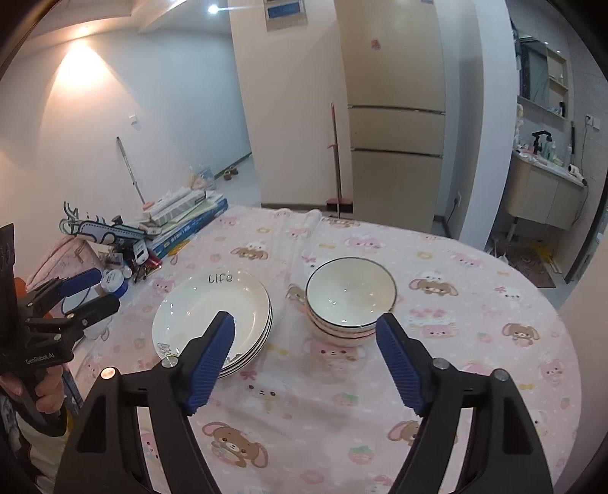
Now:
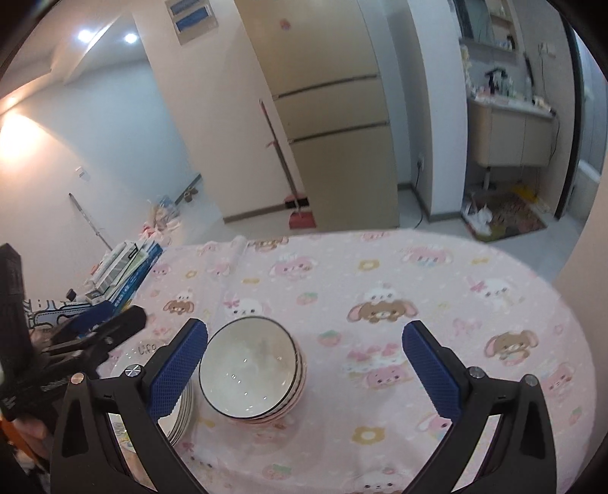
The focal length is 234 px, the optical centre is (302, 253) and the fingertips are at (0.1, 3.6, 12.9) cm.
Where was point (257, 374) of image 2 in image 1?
[350, 302]
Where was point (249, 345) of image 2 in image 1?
[350, 279]
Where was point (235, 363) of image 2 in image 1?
[335, 290]
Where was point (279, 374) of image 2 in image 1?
[370, 305]
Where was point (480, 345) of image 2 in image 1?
[499, 326]
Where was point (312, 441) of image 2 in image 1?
[378, 373]
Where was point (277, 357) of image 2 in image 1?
[370, 293]
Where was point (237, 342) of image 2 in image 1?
[340, 274]
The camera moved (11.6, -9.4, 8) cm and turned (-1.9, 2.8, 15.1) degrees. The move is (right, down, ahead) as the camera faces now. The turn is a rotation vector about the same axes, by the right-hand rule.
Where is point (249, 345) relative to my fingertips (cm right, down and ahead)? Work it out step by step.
In image 1: (350, 279)
Lens distortion: small
Without the rotation = (350, 279) rotated by (1.9, -2.8, -15.1) degrees = (342, 259)
Parallax in x = 342 - 249 = 93 px
Pixels from centre = 342 - 302 = 40 px
Depth = (focal length * move right - pixels from centre * move ahead) / parallax = (234 * 11.6 - 40 * 8) / 93 = (2714.4 - 320) / 93 = 2394.4 / 93 = 25.7 cm
Right of the camera: about -6.3 cm
Down from the camera: about 10.8 cm
Offset = (right, down, depth) - fingertips = (-6.3, 10.8, 25.7) - (0.1, 3.6, 12.9) = (-6.4, 7.2, 12.8) cm
If I closed now, would that point be between the fingertips? no
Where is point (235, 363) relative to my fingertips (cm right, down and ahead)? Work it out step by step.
In image 1: (335, 290)
Lens distortion: too large to triangulate
Depth by eye: about 24.1 cm
Right of the camera: about -7.8 cm
Down from the camera: about 12.7 cm
Offset = (right, down, depth) - fingertips = (-7.8, 12.7, 24.1) - (0.1, 3.6, 12.9) = (-7.9, 9.1, 11.2) cm
If I closed now, would that point be between the fingertips? no
